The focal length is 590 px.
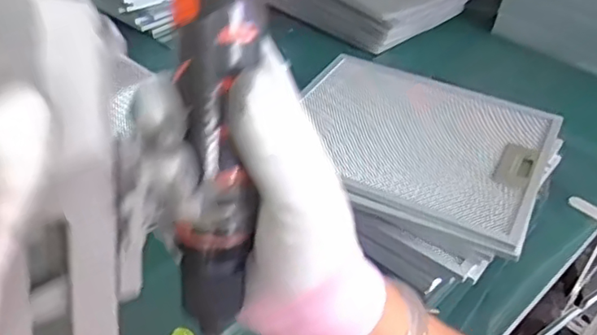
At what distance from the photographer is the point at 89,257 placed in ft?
0.688

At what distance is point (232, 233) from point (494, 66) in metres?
1.118

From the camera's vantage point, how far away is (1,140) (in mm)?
149

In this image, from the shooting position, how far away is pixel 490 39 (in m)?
1.227

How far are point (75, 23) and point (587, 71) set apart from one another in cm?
110.7

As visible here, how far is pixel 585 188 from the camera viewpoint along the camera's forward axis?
1.240m

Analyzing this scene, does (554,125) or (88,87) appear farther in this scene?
(554,125)

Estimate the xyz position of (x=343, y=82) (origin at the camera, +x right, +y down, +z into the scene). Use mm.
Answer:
(65, -123, 849)

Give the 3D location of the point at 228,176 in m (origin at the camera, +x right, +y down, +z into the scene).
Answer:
(-0.028, 0.004, 0.233)

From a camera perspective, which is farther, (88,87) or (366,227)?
(366,227)

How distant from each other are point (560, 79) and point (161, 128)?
1.076 meters

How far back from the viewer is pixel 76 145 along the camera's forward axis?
174 mm

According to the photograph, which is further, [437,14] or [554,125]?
[437,14]

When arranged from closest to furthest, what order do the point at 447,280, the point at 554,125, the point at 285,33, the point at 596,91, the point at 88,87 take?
the point at 88,87, the point at 447,280, the point at 554,125, the point at 596,91, the point at 285,33

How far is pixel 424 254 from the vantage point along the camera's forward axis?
65.6cm

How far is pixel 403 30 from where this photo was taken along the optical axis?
3.843 ft

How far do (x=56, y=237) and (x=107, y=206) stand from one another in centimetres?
2.0

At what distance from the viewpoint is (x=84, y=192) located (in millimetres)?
201

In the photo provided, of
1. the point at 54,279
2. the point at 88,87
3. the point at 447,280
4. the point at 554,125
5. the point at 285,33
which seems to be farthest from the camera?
the point at 285,33

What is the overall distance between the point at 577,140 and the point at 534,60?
0.179 meters

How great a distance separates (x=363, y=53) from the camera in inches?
45.67

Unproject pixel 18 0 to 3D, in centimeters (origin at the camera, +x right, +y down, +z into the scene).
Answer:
(-7.3, -4.3, 15.3)

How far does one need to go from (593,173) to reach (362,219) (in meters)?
0.713
